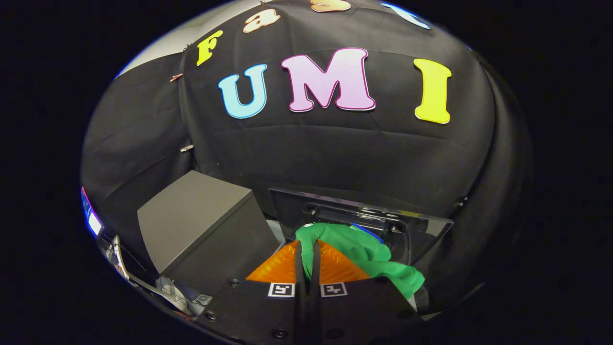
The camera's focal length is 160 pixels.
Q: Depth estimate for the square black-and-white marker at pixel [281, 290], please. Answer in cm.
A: Depth: 6.0 cm.
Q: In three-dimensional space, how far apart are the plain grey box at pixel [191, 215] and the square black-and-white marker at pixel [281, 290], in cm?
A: About 32.5 cm, straight-line.
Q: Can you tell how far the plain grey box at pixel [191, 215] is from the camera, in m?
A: It's roughly 0.267 m from the lens.
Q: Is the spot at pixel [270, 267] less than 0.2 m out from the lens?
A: yes
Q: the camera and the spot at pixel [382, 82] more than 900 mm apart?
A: no
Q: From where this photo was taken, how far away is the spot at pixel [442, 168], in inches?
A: Roughly 20.7 in from the viewpoint.
